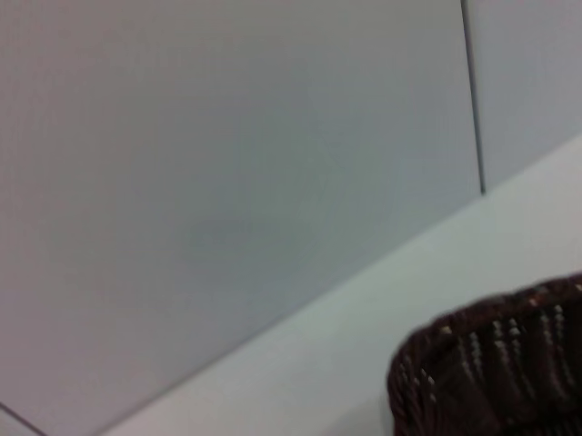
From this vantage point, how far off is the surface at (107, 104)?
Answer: Approximately 29.0 centimetres.
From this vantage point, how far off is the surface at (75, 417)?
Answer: Approximately 40.4 centimetres.
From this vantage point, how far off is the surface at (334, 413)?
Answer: Approximately 38.5 centimetres.
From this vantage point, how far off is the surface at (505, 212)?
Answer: Approximately 46.6 centimetres.
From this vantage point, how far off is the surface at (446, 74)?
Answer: Approximately 38.4 centimetres.
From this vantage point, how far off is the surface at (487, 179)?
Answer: Approximately 47.3 centimetres.
